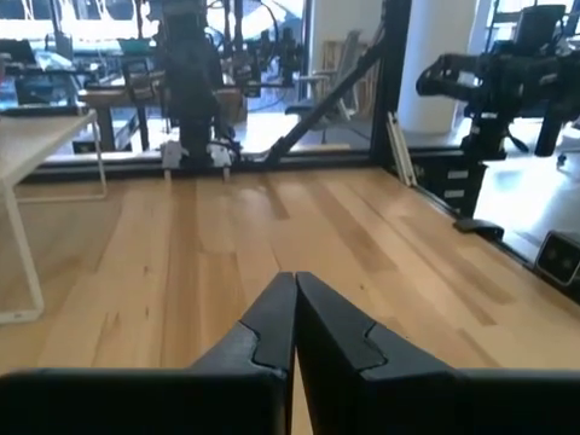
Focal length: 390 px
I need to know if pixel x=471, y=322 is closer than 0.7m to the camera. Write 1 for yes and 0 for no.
1
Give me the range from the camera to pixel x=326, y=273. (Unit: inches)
about 17.0in
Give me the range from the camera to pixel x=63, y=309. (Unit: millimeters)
about 352mm
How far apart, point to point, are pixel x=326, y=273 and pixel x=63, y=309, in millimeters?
about 266mm
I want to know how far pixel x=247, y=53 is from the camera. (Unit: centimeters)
about 57.9cm
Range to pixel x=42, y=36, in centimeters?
about 345.6cm
